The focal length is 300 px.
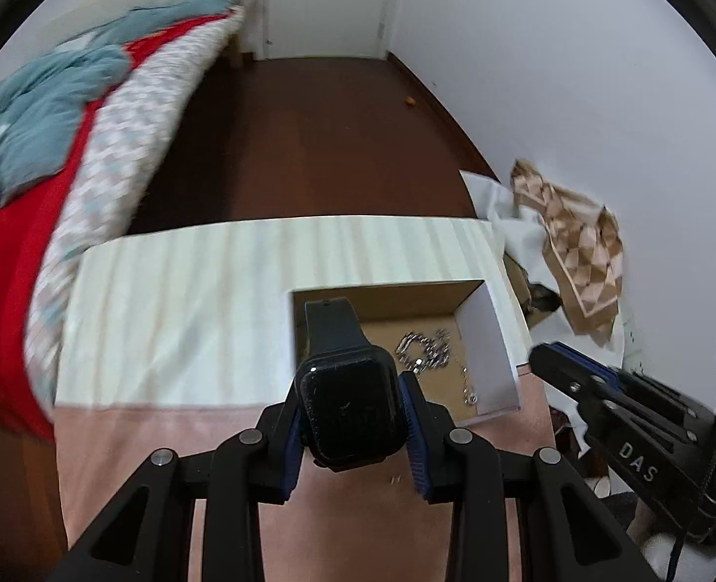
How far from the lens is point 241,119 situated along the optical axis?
3.743ft

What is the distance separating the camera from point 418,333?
11.58 inches

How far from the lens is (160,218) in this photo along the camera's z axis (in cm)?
83.4

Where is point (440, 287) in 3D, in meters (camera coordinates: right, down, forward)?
(0.071, -0.003, 0.252)

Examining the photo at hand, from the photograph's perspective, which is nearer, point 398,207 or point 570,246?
point 570,246

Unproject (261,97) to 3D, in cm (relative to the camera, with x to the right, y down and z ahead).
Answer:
(-48.7, -99.1, 125.7)

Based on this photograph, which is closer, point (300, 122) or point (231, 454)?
point (231, 454)

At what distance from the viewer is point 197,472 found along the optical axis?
62mm

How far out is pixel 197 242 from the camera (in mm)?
310

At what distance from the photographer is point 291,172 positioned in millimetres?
1004

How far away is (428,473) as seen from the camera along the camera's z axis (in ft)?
0.211

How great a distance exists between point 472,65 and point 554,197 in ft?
2.499

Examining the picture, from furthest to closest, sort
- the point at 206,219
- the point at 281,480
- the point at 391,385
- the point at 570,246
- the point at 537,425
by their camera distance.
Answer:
the point at 206,219 → the point at 570,246 → the point at 537,425 → the point at 391,385 → the point at 281,480

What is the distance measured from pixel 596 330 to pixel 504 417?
1.795 ft

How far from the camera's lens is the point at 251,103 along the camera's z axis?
47.88 inches

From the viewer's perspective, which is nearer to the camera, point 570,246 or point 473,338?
point 473,338

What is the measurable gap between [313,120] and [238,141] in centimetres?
34.6

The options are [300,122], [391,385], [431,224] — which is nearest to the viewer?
[391,385]

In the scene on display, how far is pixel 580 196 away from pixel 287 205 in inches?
35.23

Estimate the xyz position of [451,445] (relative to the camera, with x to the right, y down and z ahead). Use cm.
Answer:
(2.5, 4.1, 7.0)

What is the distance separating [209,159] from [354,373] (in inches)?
47.13

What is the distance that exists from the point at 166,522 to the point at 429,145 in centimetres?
141.4

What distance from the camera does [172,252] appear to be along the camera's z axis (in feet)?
0.982
